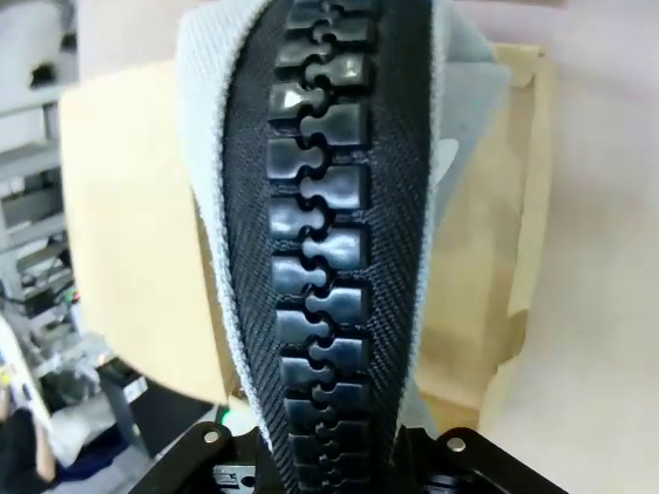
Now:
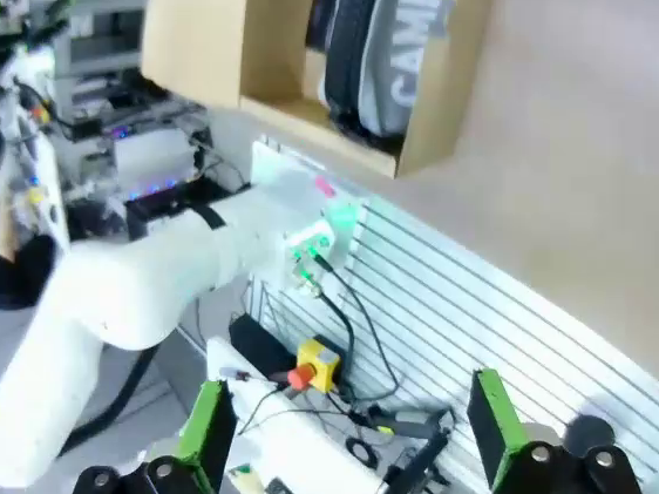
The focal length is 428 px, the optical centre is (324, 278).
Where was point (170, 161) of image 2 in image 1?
hidden
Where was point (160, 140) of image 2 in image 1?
hidden
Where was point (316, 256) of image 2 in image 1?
hidden
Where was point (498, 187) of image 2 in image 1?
[555, 433]
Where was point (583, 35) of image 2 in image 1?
[654, 263]
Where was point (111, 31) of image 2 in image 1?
[43, 186]
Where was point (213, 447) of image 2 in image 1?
on the gripper
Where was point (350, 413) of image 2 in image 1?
out of view
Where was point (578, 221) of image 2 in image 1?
[644, 447]
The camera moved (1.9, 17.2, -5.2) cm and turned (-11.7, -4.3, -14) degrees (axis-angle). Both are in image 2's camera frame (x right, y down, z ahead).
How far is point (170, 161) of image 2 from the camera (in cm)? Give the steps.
Match in image 1: hidden, so can't triangulate
Estimated depth: about 220.6 cm
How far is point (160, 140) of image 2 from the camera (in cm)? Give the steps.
Match in image 1: hidden, so can't triangulate
Estimated depth: about 210.6 cm
